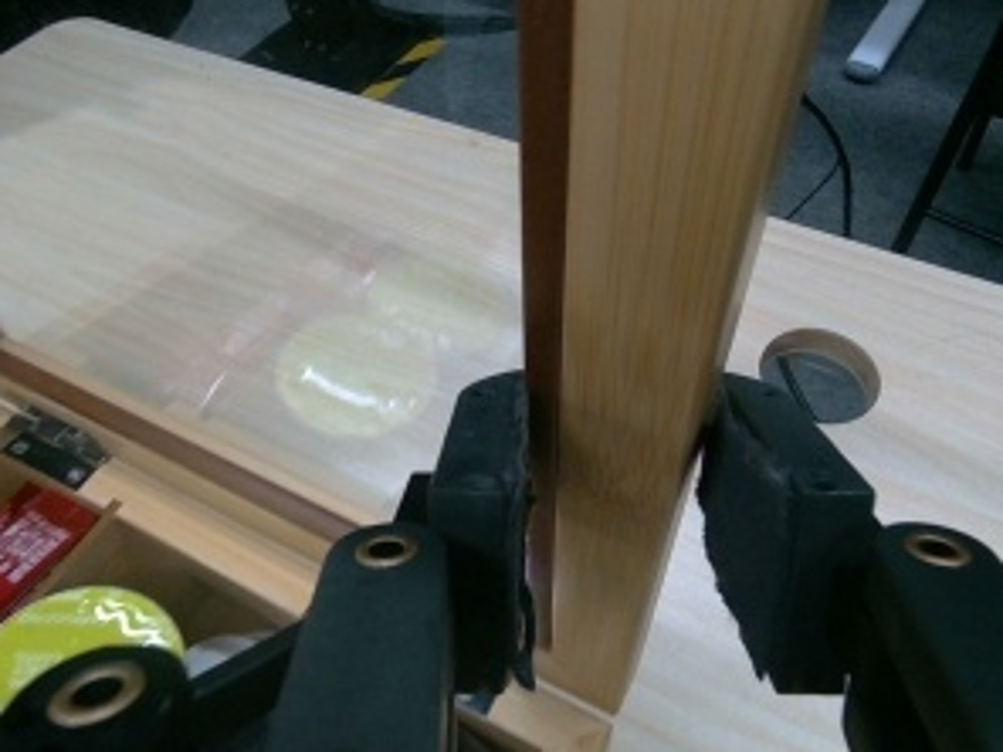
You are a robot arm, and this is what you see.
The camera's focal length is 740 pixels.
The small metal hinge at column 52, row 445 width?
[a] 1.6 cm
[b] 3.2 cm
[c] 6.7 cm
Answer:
[a]
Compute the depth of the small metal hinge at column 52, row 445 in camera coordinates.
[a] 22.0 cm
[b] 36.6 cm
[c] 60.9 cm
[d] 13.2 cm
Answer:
[a]
